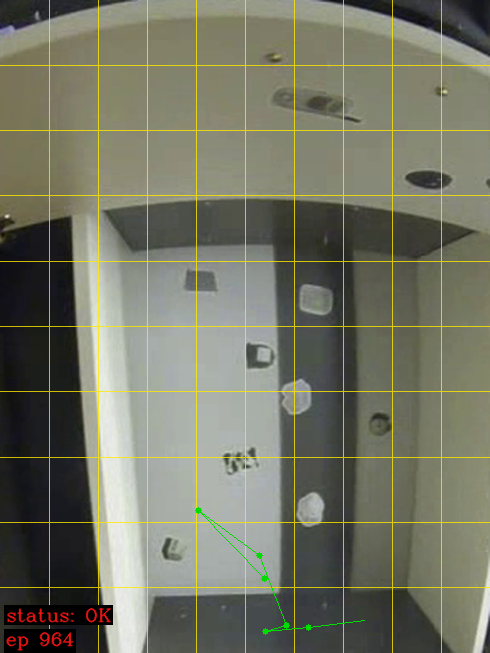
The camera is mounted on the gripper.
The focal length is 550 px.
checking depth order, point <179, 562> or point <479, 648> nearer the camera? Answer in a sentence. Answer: Comparing point <179, 562> with point <479, 648>, the nearer to the camera is point <479, 648>.
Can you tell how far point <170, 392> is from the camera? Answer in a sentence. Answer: The z-distance from the camera to point <170, 392> is 70.3 cm.
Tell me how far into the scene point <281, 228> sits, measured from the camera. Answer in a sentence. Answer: The distance from the camera to point <281, 228> is 62.7 cm.
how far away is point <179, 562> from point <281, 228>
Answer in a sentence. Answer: The estimated distance from point <179, 562> to point <281, 228> is 47.0 cm.
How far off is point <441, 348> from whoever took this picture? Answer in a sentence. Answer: The distance from the camera to point <441, 348> is 65.5 cm.
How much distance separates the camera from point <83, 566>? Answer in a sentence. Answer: Relative to the camera, point <83, 566> sits at a depth of 63.8 cm.
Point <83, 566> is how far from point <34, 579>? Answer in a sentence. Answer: The estimated distance from point <83, 566> to point <34, 579> is 8.3 cm.
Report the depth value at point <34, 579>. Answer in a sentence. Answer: Point <34, 579> is at a depth of 61.7 cm.
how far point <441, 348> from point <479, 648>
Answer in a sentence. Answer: Measured in 3D, the distance from point <441, 348> to point <479, 648> is 36.0 cm.
